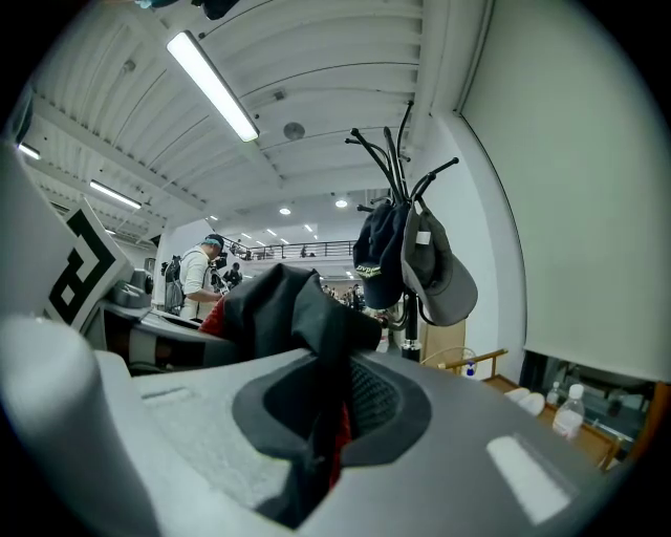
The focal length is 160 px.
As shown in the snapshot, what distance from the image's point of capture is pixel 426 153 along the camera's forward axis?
1.330m

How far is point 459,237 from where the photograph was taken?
983 mm

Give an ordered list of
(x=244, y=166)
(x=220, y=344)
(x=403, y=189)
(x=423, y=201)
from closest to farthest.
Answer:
1. (x=220, y=344)
2. (x=423, y=201)
3. (x=403, y=189)
4. (x=244, y=166)

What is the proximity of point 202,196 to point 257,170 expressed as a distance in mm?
1427

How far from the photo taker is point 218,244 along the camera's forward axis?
1172 mm

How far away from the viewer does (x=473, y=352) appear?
0.735 meters

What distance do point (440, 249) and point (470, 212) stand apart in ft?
2.804

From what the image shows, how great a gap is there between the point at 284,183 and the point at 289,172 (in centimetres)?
20.6

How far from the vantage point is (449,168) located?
0.972m

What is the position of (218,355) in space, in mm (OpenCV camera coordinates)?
(-85, 63, 90)

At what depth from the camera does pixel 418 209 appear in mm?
371

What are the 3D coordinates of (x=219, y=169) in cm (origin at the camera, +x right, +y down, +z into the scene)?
(-175.0, -146.1, 181.9)

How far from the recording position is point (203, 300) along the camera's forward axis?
0.952m

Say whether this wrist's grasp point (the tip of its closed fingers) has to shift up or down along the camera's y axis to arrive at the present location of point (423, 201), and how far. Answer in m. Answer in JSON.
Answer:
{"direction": "up", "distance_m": 0.222}

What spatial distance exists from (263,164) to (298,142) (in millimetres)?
559

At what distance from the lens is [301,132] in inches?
46.24

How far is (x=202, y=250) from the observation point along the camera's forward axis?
1072 millimetres

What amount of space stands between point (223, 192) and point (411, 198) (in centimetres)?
319.1

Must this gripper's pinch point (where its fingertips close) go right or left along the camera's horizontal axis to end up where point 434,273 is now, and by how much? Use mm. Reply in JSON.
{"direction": "right", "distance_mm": 238}

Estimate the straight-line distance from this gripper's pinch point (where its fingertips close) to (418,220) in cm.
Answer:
35.8

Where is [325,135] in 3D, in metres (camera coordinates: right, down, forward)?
(-0.133, -1.547, 1.547)

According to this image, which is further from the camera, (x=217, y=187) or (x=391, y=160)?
(x=217, y=187)

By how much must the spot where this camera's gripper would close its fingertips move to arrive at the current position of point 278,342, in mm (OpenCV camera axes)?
(-38, 5, 4)

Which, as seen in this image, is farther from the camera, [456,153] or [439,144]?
[439,144]

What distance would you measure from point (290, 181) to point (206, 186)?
60.95 inches

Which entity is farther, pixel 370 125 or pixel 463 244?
pixel 370 125

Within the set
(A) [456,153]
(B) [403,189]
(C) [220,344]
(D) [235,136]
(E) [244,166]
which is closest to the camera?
(C) [220,344]
